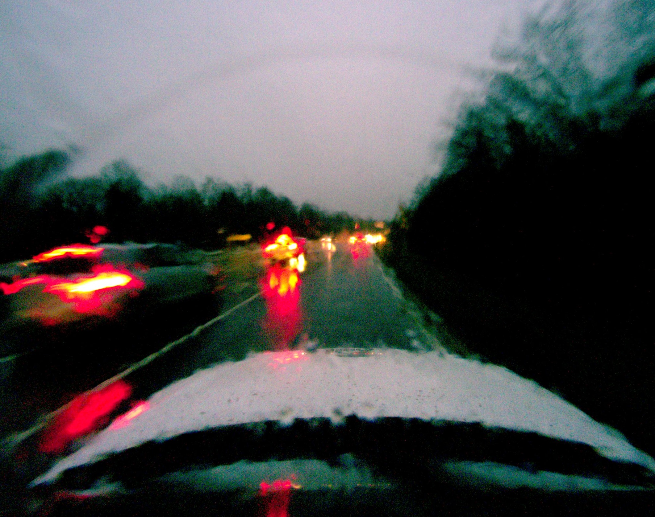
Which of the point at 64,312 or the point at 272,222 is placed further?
the point at 272,222

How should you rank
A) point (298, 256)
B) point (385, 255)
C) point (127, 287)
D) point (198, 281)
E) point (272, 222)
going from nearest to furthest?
point (127, 287) < point (198, 281) < point (298, 256) < point (385, 255) < point (272, 222)

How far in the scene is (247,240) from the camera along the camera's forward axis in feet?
110

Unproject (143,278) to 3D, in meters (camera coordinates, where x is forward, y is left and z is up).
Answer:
(5.28, 3.08, -0.31)

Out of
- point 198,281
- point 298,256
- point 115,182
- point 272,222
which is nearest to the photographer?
point 198,281

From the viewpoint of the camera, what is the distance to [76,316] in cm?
439

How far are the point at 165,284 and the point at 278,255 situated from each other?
12.1 metres

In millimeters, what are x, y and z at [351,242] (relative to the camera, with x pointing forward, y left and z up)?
(41618, -3432, 2253)

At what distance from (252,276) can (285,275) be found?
16681mm

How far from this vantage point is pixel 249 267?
33728mm

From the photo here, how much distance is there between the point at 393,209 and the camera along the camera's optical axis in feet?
63.2

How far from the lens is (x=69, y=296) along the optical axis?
4.40 m

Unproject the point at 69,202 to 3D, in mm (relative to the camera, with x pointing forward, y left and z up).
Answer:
(53774, 44199, 9766)

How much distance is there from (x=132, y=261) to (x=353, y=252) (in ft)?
122

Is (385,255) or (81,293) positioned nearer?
(81,293)

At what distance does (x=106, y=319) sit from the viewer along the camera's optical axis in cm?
457

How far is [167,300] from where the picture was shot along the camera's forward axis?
6.01 meters

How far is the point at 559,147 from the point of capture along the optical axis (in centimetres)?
941

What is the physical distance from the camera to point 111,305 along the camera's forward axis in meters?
4.64

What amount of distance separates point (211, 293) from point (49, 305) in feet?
11.5

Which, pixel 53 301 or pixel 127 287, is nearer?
pixel 53 301

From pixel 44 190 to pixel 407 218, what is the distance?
5337 cm

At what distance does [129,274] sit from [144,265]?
0.34 meters
